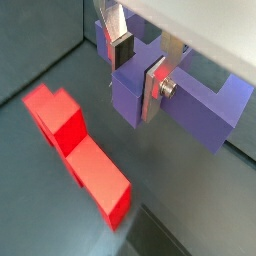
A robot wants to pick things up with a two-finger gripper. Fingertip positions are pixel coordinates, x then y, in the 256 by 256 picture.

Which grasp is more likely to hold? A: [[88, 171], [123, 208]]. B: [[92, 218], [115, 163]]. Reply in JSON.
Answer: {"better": "B", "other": "finger_hits_object"}

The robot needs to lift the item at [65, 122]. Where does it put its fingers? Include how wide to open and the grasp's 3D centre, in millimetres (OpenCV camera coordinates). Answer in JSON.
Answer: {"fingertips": [[53, 172], [97, 120]], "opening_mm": 60, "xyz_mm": [-50, 12, 164]}

